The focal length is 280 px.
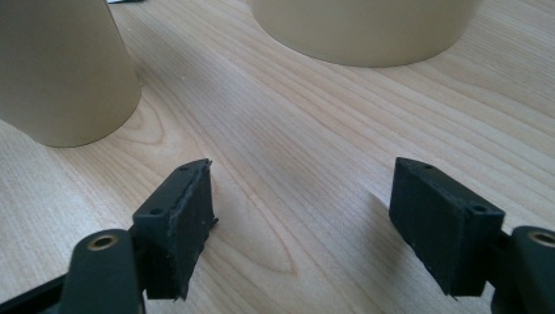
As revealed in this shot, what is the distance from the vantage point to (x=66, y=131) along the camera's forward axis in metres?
0.113

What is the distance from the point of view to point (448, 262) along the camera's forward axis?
67 mm

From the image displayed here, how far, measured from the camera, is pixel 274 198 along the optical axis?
0.359 ft

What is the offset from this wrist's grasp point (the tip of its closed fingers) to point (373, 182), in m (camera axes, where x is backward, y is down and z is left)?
(0.000, 0.002, -0.030)

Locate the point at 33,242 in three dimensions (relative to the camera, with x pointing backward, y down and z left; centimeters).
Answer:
(-10.1, 3.0, 8.7)

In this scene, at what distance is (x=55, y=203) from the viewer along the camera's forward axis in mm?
108

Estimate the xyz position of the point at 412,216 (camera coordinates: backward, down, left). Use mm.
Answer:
(-81, 17, -39)

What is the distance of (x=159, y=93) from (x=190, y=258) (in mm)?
92

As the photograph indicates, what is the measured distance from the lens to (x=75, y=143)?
0.392 feet

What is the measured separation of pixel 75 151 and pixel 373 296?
5.11 inches

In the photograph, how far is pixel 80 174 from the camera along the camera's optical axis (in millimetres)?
114

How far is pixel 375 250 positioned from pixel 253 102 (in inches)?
3.21

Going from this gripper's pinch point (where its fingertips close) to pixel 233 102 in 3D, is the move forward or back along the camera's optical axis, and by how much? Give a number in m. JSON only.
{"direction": "forward", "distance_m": 0.021}

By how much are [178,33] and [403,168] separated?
0.140 meters

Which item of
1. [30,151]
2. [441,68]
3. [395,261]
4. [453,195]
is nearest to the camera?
[453,195]

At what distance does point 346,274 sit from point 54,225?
0.107 meters

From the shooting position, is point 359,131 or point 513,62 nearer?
point 359,131

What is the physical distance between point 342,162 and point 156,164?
0.251 feet

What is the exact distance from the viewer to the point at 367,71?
143 millimetres

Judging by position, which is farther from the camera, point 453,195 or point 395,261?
point 395,261

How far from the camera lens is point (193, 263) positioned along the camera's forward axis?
0.245 feet

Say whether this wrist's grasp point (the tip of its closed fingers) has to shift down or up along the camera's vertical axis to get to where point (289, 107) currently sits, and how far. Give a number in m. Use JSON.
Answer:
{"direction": "up", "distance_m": 0.031}

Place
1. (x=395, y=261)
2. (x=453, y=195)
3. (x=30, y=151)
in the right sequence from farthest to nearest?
1. (x=30, y=151)
2. (x=395, y=261)
3. (x=453, y=195)

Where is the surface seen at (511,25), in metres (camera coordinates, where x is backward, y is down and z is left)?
(-0.162, -0.076, -0.134)

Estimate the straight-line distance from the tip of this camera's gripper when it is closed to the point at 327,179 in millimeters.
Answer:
12

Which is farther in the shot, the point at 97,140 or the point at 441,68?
the point at 441,68

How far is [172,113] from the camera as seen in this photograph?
0.130 metres
